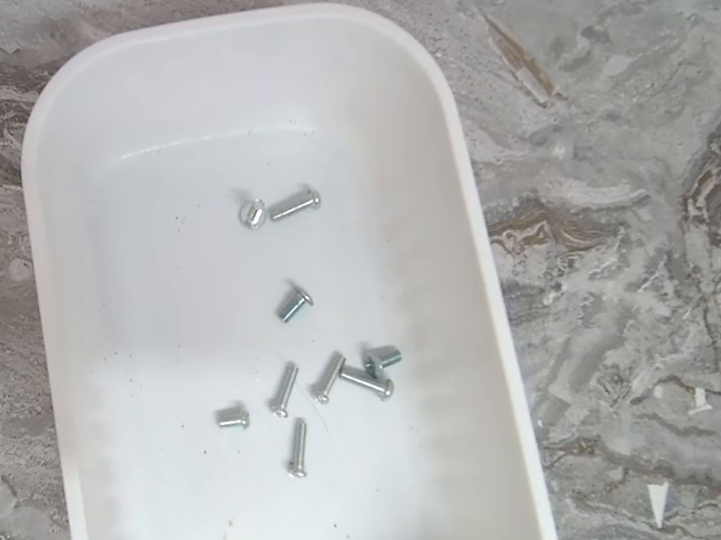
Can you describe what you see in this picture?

I see a white plastic tray with several small silver screws scattered inside it, resting on a grey and brown marbled surface.

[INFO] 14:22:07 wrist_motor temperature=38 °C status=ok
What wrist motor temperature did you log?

38 °C

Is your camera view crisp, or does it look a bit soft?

It looks a bit soft, though the scene is evenly lit and easy to make out.

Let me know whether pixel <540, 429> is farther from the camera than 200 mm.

yep

